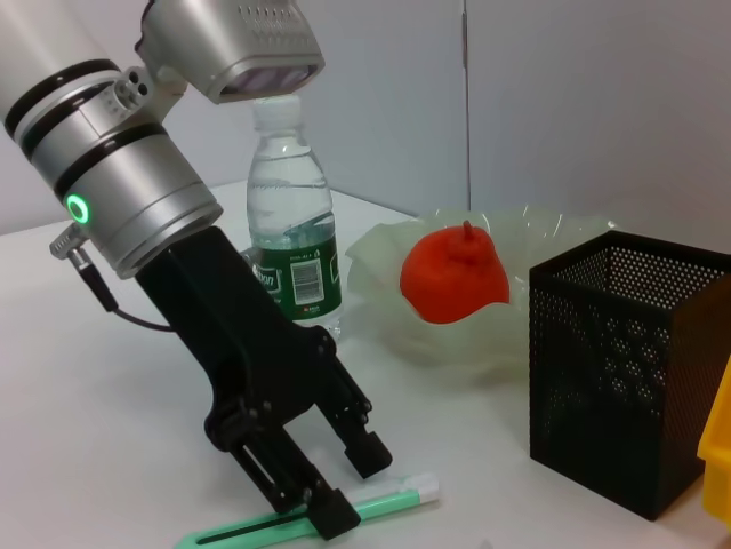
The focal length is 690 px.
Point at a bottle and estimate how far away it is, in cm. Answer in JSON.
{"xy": [292, 257], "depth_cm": 47.1}
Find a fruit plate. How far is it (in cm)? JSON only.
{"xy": [531, 235], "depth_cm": 58.6}
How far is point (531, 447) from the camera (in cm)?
37.5
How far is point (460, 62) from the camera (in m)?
0.649
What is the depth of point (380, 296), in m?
0.458
